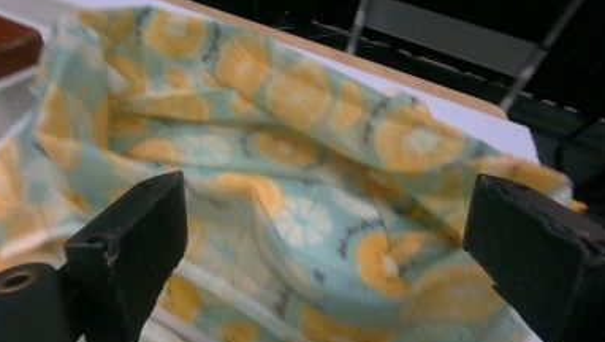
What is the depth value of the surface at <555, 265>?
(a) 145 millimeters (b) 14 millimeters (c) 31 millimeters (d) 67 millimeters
d
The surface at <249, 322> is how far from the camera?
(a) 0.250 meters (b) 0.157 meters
b
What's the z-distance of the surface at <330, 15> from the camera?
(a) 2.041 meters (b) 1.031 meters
a
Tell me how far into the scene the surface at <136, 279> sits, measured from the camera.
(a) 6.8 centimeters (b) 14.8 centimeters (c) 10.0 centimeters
a
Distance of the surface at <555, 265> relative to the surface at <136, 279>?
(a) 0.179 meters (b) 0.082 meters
b
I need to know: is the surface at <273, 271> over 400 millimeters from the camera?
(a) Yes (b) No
b
